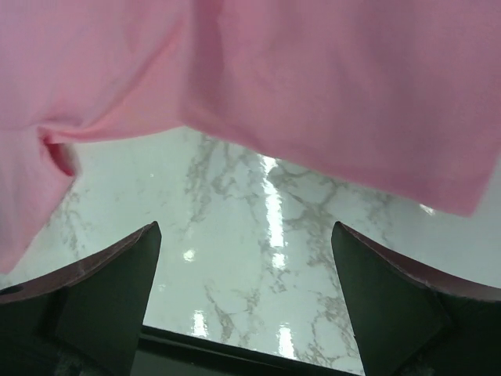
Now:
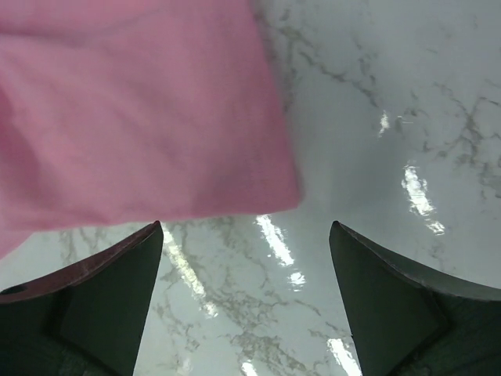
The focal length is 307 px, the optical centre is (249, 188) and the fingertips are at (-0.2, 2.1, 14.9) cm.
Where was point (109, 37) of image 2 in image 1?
out of view
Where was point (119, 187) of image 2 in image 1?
[294, 125]
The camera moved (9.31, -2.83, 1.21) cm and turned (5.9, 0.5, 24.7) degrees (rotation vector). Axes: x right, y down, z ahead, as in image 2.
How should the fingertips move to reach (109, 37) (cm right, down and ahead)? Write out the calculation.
Same point in image 1: out of view, so can't triangulate
Depth by eye ≈ 16.6 cm
Right of the camera ≈ -7.7 cm
Down from the camera ≈ -8.3 cm
Offset = (right, down, depth) - fingertips = (-7.7, -8.3, 16.6) - (-0.2, 2.1, 14.9) = (-7.5, -10.4, 1.7) cm
Between the fingers? no
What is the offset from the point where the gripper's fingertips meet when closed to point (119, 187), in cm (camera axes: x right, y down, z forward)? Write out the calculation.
Same point in image 1: (294, 125)
Lens distortion: small
Corrected for the turn = (294, 125) rotated by (-5.9, -0.5, -24.7) degrees = (267, 144)
Shift in x = 267 - 119 = 148 px
Pixels from centre = 267 - 249 = 18 px
Depth = (focal length * move right - pixels from centre * move ahead) / shift = (307 * 9.31 - 18 * 1.21) / 148 = (2858.17 - 21.78) / 148 = 2836.39 / 148 = 19.2 cm
Right of the camera = (x - centre x) * depth / focal length = (119 - 249) * 19.2 / 307 = -8.1 cm
Down from the camera = (y - centre y) * depth / focal length = (187 - 188) * 19.2 / 307 = -0.1 cm
Offset = (right, down, depth) - fingertips = (-8.1, -0.1, 19.2) - (-0.2, 2.1, 14.9) = (-7.9, -2.2, 4.3) cm
Between the fingers? no
